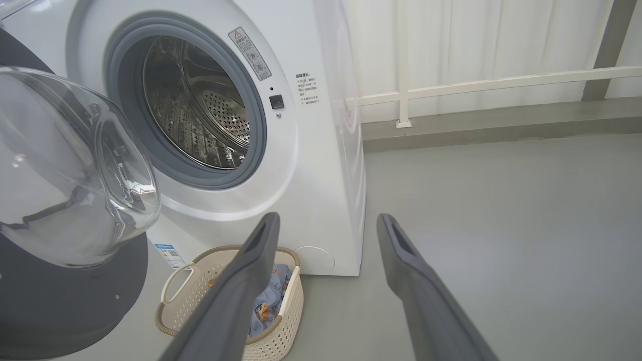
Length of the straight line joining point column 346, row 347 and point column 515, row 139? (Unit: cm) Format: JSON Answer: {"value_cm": 112.7}
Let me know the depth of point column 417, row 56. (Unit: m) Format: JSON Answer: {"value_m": 1.115}
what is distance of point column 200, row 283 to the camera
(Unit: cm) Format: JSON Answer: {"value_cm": 61.8}
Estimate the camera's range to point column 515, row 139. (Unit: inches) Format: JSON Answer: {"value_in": 41.6}
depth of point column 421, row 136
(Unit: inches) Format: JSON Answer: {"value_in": 45.5}
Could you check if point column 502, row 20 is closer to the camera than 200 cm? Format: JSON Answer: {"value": true}
